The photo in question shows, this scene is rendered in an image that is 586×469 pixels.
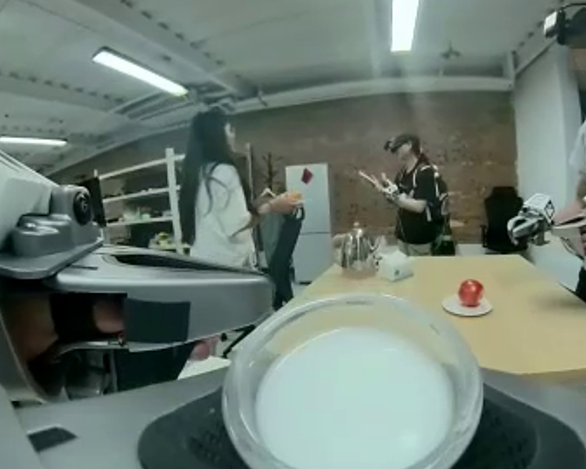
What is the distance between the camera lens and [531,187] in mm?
2327

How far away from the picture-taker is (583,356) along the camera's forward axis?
0.307 metres

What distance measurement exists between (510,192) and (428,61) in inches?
80.92

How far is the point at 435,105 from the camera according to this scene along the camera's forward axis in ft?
9.655

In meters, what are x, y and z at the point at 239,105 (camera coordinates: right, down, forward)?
(-0.797, -1.789, 3.575)

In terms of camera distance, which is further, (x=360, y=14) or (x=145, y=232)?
(x=145, y=232)

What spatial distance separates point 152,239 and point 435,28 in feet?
15.286

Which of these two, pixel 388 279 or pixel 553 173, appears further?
pixel 553 173

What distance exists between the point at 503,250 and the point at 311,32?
330.4cm

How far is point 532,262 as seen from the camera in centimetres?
232.2

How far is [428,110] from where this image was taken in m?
2.987

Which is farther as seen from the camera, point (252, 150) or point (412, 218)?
point (252, 150)

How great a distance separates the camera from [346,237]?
1141mm

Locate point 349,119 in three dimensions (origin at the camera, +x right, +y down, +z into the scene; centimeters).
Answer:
(72.3, -158.0, 337.4)

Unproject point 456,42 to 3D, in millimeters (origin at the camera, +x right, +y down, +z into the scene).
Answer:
(1727, -2237, 2222)

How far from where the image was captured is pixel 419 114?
3037mm

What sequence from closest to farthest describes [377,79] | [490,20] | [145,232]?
[490,20] < [377,79] < [145,232]

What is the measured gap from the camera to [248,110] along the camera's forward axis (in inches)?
146.21

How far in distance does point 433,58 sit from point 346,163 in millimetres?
1813

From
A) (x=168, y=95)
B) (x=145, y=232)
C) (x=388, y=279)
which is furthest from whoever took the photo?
(x=145, y=232)

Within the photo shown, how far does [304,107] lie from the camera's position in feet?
11.656

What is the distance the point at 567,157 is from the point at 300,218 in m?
2.627

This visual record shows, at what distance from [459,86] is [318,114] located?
193.0cm
